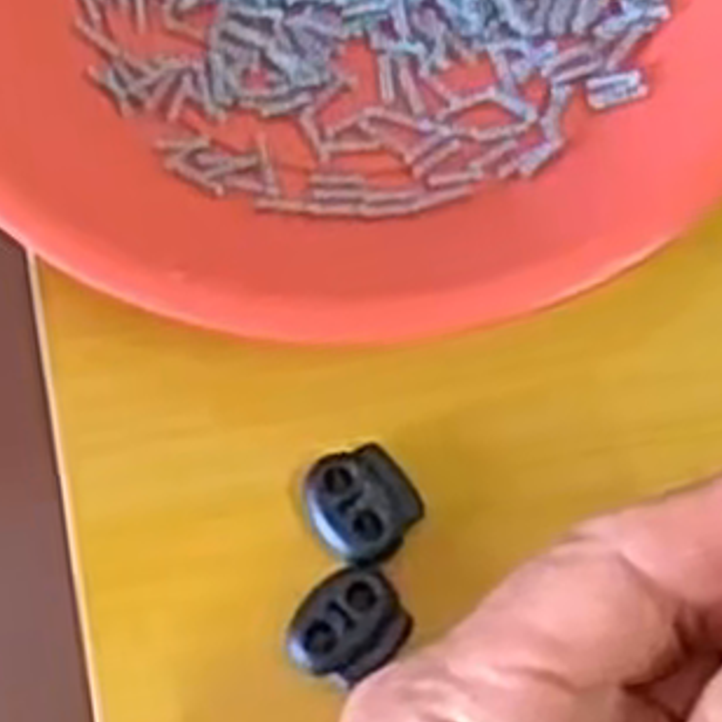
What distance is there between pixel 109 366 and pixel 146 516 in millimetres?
31

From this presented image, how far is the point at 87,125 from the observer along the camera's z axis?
0.372 metres

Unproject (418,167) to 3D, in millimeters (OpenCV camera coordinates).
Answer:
(12, -39, 376)

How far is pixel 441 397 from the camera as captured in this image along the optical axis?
35.9cm

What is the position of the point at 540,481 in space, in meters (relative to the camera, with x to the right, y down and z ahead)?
(0.034, 0.023, 0.352)

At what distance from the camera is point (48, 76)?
14.71 inches

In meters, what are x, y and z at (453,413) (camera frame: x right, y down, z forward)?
(0.018, 0.010, 0.357)

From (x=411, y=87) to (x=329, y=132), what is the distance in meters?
0.020

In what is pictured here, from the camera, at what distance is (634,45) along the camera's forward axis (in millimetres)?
383

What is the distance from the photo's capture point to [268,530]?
355 mm

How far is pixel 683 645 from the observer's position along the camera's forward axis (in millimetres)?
309

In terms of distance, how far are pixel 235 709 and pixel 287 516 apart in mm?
38

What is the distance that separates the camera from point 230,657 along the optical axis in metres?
0.344

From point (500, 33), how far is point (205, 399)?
0.322ft

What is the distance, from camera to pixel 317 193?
0.375 metres

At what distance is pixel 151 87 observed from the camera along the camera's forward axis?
0.382 meters
